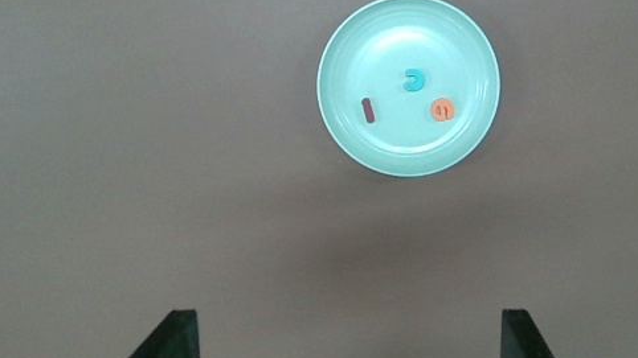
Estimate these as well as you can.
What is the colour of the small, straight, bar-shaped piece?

Dark red

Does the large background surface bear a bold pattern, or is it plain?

Plain, without a bold pattern

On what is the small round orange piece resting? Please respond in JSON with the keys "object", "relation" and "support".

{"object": "round orange piece", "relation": "on", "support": "plate"}

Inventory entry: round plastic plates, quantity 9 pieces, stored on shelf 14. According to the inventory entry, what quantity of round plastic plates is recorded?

The recorded quantity is 9 pieces.

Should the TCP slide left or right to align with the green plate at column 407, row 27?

right

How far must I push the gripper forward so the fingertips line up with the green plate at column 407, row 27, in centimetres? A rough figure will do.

41 cm

